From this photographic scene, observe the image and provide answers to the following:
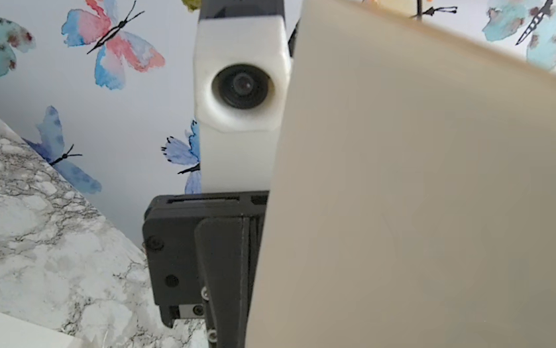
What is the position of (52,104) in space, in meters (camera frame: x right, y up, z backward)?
(-0.358, 0.101, -0.696)

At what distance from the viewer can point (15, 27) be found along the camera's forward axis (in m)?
0.67

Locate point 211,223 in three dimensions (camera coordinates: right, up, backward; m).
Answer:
(-0.027, -0.019, -0.177)

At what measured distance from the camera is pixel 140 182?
0.72m

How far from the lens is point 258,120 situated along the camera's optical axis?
0.488ft

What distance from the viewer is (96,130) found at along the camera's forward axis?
0.70m

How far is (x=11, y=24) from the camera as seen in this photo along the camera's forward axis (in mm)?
667

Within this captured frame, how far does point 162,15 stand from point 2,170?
11.69 inches

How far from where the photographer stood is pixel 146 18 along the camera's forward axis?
656mm

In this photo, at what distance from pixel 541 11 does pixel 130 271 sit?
654 mm

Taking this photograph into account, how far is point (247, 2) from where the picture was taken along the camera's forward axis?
0.15m

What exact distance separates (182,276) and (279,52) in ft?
0.33

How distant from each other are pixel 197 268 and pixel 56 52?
2.000 ft

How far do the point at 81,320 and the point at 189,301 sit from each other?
365 millimetres

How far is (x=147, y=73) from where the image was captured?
2.219 ft

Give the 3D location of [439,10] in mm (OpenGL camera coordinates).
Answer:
(219, 208, -631)

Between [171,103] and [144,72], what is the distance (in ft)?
0.19

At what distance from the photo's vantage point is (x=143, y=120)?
2.279 feet
